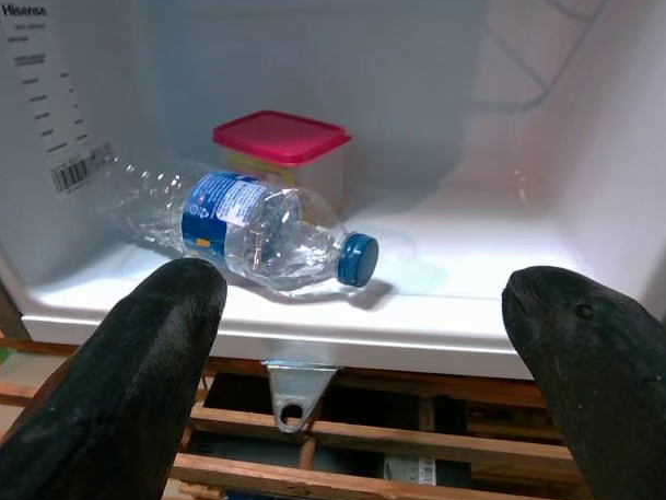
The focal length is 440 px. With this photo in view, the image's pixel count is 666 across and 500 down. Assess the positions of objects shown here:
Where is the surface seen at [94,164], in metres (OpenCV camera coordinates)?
(-0.173, -0.062, 0.317)

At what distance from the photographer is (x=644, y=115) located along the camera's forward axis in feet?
0.665

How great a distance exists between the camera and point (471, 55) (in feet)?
1.066

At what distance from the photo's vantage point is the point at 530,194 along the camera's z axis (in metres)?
0.331

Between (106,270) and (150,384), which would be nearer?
(150,384)

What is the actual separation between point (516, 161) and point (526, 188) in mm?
27

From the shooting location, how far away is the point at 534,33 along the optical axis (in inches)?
12.02

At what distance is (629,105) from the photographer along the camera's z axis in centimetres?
21.6

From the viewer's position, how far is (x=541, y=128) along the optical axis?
0.326m

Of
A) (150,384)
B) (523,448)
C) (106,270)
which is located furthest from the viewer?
(106,270)

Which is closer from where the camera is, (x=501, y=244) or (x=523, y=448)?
(x=523, y=448)

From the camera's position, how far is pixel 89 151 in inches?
12.32

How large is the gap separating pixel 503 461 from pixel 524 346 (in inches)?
6.51

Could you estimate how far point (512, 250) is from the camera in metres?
0.285

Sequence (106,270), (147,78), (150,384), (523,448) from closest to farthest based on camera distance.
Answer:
(150,384)
(523,448)
(106,270)
(147,78)

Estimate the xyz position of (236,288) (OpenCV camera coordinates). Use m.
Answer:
(-0.058, 0.023, 0.267)

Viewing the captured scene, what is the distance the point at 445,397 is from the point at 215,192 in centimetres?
17.8

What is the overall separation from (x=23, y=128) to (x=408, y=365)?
0.266 meters

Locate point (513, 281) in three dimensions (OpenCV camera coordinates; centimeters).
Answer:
(3.9, 0.7, 9.5)

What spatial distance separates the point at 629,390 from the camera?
0.063 m

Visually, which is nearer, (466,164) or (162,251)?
(162,251)

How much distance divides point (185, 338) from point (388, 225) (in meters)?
0.251
